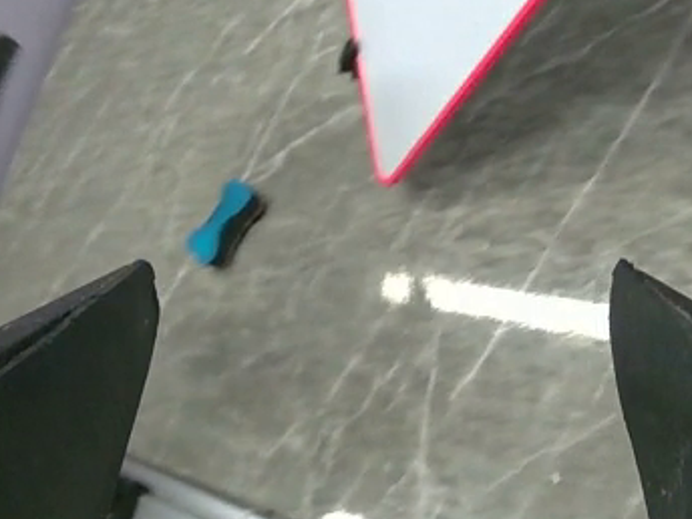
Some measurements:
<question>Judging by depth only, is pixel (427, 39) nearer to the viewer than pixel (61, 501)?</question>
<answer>no</answer>
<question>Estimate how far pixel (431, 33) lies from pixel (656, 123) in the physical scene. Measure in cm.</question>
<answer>15.7 cm</answer>
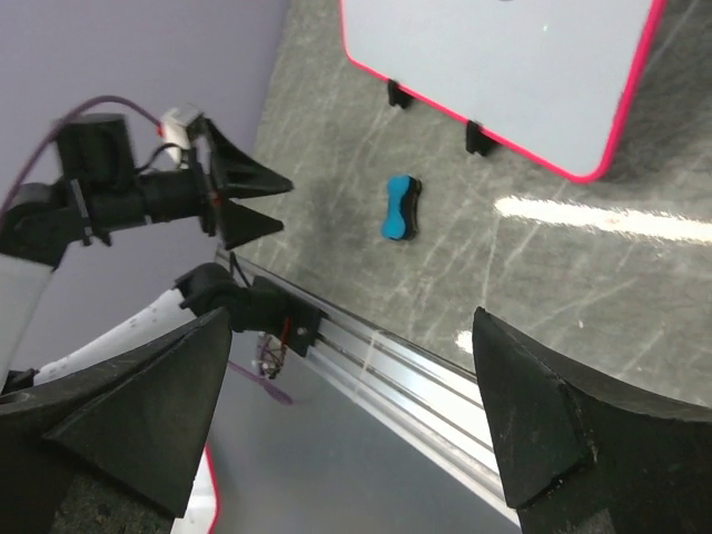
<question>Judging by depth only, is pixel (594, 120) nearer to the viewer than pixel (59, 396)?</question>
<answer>no</answer>
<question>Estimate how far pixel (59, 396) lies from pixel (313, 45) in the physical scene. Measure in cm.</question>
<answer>76.6 cm</answer>
